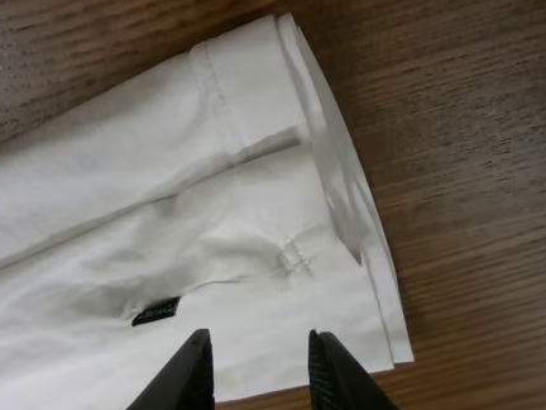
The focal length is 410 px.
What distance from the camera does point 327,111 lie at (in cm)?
13.8

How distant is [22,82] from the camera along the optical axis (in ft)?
0.43

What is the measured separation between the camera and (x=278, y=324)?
0.19 m

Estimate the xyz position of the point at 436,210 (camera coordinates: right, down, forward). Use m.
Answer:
(0.066, 0.002, 0.167)

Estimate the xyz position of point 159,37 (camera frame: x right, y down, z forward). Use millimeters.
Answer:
(-35, -52, 126)

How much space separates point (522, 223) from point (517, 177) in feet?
0.08

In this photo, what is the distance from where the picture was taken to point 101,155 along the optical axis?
0.14 m

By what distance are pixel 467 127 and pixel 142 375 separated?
0.19 meters

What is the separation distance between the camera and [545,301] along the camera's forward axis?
7.81 inches

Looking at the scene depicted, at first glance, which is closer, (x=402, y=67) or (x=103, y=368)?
(x=402, y=67)

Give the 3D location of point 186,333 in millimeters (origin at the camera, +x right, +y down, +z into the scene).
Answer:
(-41, 60, 194)

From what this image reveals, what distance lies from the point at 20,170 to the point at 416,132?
0.14 metres

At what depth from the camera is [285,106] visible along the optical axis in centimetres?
13.2

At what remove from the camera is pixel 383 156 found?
152 mm

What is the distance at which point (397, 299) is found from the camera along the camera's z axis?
0.19 metres

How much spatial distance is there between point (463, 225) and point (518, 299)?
0.06 metres

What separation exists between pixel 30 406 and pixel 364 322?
181 millimetres

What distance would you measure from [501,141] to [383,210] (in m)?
0.05

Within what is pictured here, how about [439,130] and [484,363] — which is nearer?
[439,130]

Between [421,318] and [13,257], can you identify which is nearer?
[13,257]

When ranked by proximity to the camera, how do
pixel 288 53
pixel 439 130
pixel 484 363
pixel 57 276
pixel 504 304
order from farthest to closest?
pixel 484 363 > pixel 504 304 > pixel 57 276 > pixel 439 130 > pixel 288 53

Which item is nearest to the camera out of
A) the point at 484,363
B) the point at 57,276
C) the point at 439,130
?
the point at 439,130

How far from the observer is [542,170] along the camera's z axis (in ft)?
0.52
